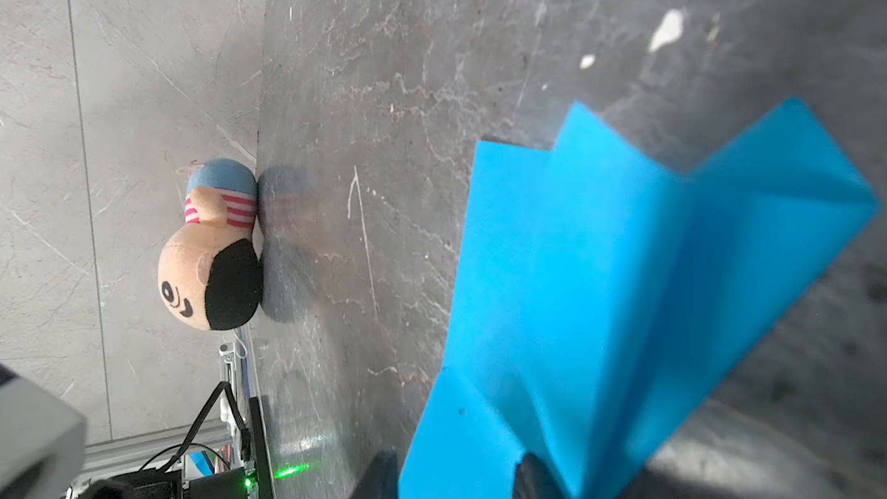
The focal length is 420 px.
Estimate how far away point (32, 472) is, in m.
0.101
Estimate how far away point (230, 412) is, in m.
0.545
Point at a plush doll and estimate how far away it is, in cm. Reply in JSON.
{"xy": [213, 250], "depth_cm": 42.6}
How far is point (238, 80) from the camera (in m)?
0.536
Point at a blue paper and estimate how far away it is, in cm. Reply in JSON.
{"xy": [598, 277], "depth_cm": 7.9}
